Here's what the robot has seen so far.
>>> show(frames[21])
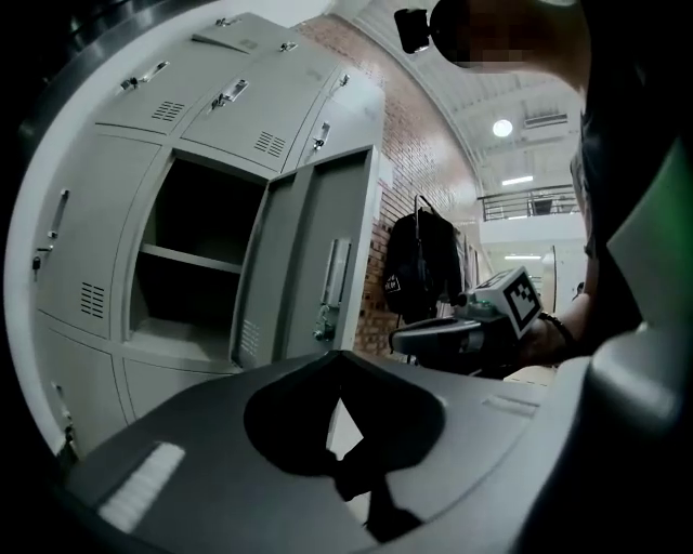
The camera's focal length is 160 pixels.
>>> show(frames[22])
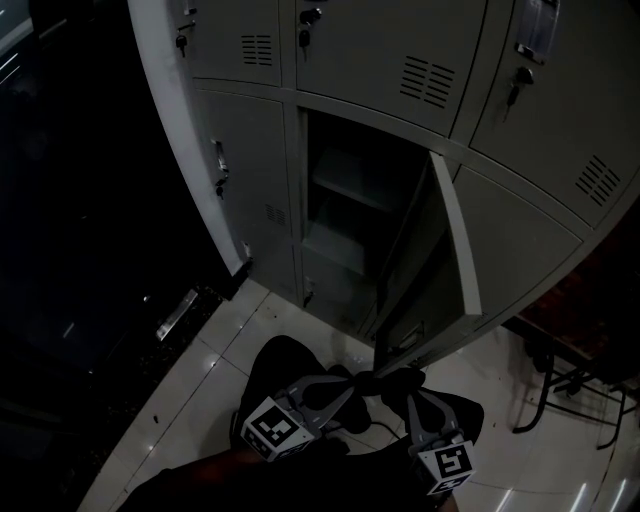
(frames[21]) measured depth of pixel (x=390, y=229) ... 124 cm
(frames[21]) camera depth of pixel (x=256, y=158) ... 31 cm
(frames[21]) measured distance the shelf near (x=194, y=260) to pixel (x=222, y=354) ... 20 cm
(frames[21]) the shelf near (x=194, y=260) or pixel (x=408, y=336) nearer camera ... pixel (x=408, y=336)
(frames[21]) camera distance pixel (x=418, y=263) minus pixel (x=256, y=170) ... 57 cm
